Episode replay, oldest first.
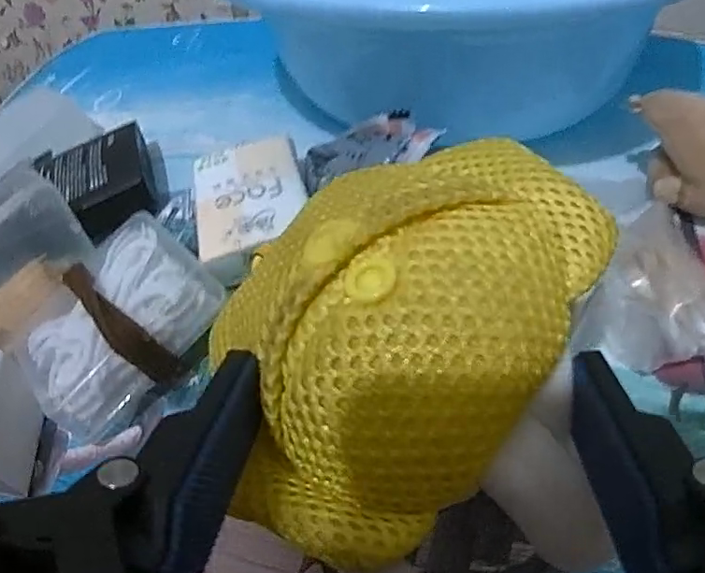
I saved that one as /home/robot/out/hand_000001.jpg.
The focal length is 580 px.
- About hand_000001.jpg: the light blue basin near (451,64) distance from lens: 7.6 in.
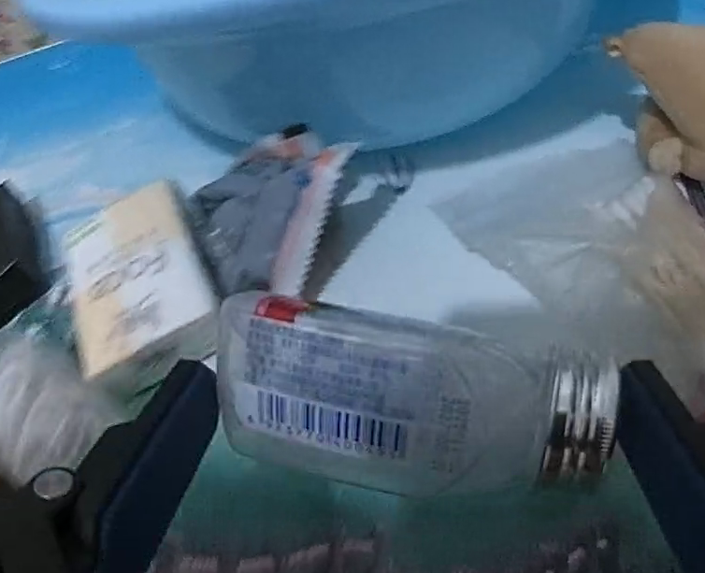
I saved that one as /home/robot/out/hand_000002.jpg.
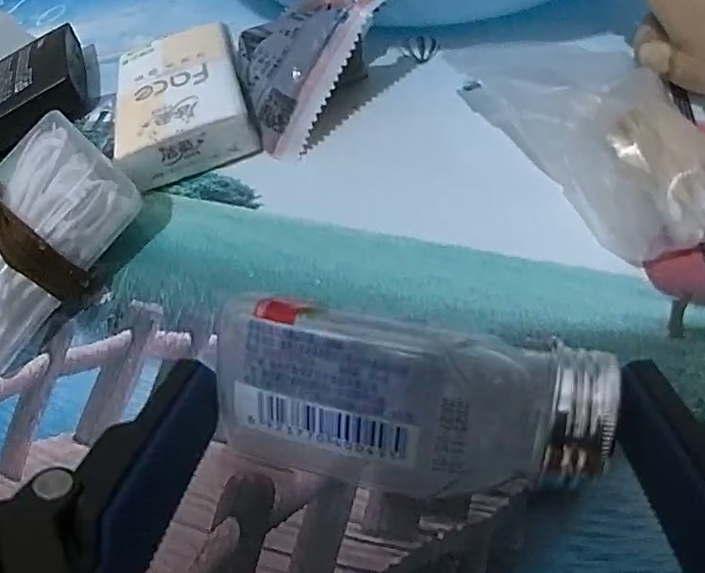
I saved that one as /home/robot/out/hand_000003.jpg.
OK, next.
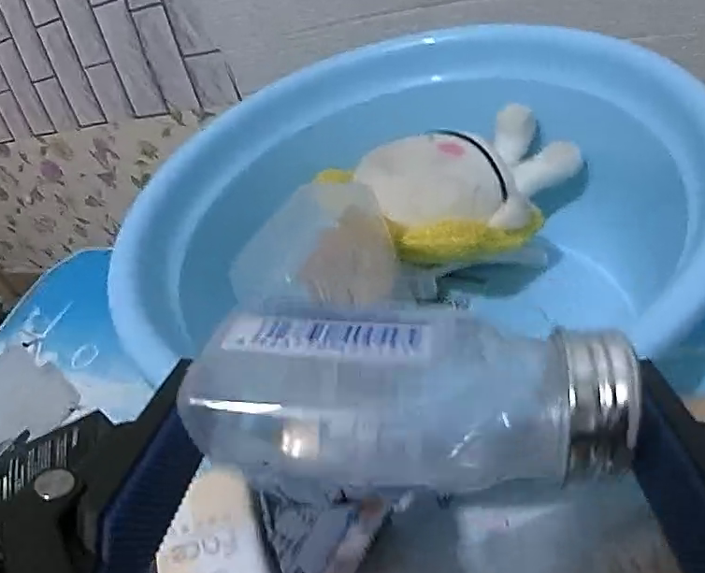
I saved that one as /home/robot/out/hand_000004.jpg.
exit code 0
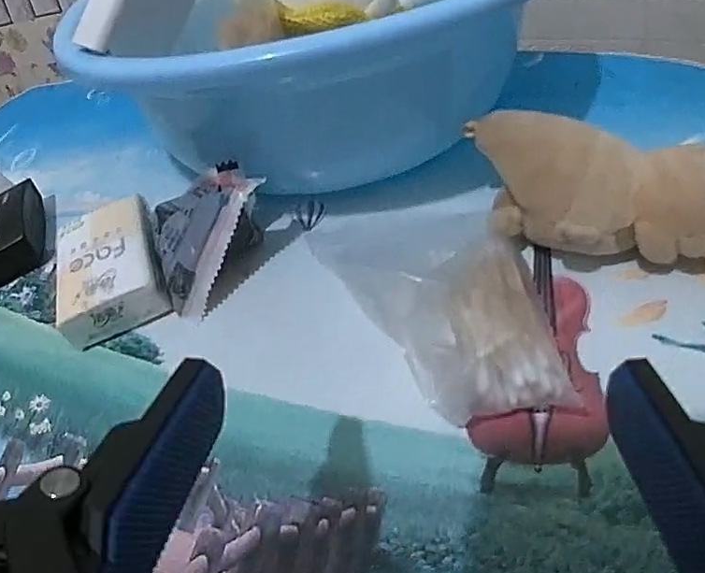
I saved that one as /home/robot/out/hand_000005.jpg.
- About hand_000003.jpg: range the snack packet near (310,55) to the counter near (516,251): 3.6 in.
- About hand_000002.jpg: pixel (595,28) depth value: 8.3 in.
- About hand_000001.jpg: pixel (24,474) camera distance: 7.0 in.
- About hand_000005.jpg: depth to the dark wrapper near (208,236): 8.5 in.
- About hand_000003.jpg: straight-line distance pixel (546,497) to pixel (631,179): 3.5 in.
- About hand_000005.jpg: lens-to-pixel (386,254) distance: 9.0 in.
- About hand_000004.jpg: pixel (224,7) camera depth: 28.1 in.
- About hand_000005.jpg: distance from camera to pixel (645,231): 6.9 in.
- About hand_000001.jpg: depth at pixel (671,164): 7.9 in.
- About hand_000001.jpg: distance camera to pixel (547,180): 4.8 in.
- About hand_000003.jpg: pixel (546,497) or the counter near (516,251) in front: Pixel (546,497).
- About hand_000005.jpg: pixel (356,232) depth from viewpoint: 9.4 in.
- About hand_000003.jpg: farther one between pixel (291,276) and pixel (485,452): Pixel (291,276).
